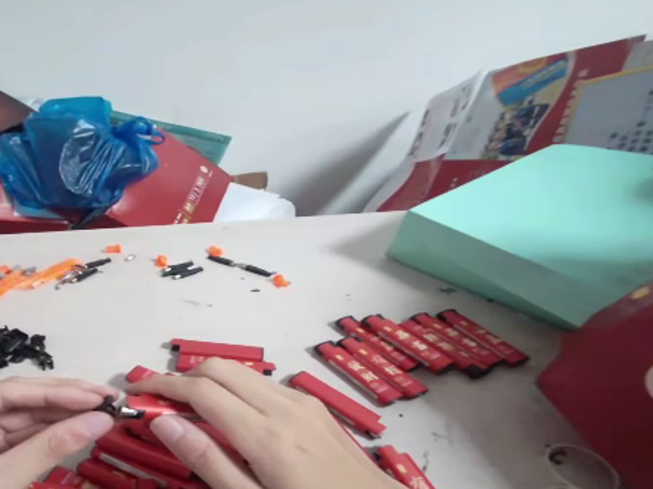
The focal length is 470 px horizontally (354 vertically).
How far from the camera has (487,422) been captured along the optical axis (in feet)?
1.221

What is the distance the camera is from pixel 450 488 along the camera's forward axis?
1.025 ft

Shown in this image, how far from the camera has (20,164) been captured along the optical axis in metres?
0.655

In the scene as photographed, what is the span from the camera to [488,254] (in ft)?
1.583

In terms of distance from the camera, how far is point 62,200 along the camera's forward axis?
66.8 cm

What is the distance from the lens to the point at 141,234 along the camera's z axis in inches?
20.77

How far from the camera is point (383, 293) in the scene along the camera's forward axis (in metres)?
0.502

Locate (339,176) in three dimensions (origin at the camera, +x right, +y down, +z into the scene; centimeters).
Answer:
(1.8, -23.7, 137.2)

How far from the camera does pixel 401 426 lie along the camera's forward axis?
0.347 metres

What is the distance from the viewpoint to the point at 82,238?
1.613 ft

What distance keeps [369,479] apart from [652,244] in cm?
39.8

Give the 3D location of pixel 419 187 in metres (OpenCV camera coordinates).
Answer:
(0.166, -0.145, 1.076)

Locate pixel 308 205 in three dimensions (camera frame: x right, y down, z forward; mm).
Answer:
(-61, -147, 1425)
